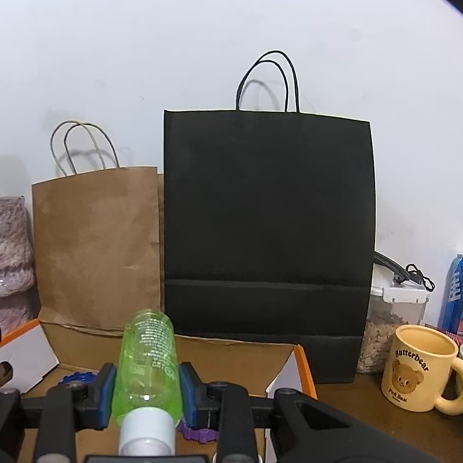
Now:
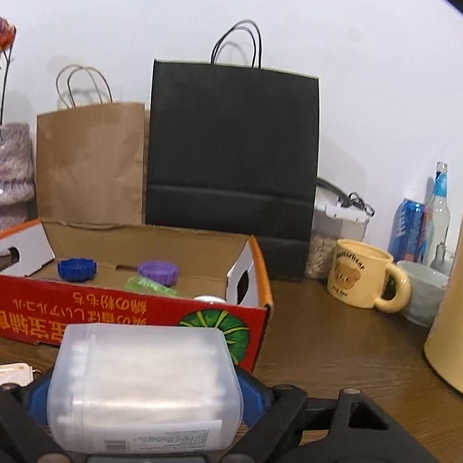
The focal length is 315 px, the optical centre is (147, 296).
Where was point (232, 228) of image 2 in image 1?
[272, 328]
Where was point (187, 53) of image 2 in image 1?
[204, 98]
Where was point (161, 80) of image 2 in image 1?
[174, 137]
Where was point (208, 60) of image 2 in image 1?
[232, 105]
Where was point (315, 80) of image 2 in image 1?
[366, 124]
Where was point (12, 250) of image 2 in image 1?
[3, 364]
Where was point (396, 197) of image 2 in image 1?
[449, 254]
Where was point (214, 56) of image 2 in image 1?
[238, 99]
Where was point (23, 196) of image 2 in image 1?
[20, 286]
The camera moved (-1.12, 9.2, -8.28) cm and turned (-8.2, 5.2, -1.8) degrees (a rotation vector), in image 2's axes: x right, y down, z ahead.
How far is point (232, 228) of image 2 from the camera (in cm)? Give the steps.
Same point in image 1: (272, 328)
Lens distortion: too large to triangulate
Depth by eye: about 45.0 cm
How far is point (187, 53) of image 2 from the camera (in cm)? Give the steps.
Same point in image 1: (204, 98)
Lens distortion: too large to triangulate
Depth by eye: about 43.6 cm
